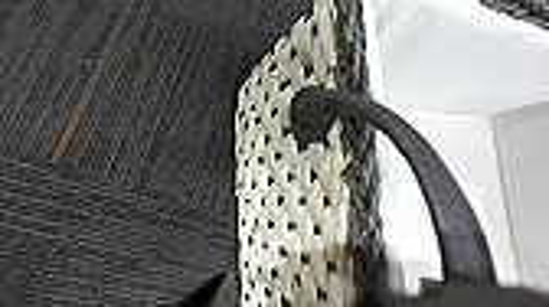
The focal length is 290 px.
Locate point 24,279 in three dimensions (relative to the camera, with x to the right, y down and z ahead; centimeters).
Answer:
(-17.7, 8.5, 20.9)

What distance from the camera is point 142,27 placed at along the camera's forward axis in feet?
0.883

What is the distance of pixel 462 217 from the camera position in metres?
0.096

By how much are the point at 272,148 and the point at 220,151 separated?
0.088 metres

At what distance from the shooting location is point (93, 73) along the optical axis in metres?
0.247

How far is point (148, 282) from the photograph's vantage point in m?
0.240

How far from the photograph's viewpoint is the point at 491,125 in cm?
40.7

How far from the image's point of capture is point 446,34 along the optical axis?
7.64 inches

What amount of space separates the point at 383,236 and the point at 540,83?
11.74 inches

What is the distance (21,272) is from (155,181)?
0.363 ft

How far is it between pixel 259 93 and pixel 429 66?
14.4 centimetres

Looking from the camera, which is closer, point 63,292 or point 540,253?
point 63,292

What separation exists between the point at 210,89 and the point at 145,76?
0.059 meters

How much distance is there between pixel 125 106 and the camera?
0.832 ft

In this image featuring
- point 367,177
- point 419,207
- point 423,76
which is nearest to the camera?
point 367,177

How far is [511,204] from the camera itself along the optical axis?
1.258 feet

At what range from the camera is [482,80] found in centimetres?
27.6

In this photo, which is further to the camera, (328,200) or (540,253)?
(540,253)

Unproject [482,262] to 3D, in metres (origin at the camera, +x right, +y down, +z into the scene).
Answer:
(0.070, 0.034, 0.096)

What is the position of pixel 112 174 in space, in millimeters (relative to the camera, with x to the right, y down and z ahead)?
(-131, 11, 242)

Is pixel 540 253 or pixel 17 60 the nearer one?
pixel 17 60

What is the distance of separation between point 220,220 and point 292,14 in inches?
9.69

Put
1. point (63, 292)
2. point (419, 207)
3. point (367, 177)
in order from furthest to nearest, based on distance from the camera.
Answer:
1. point (419, 207)
2. point (63, 292)
3. point (367, 177)
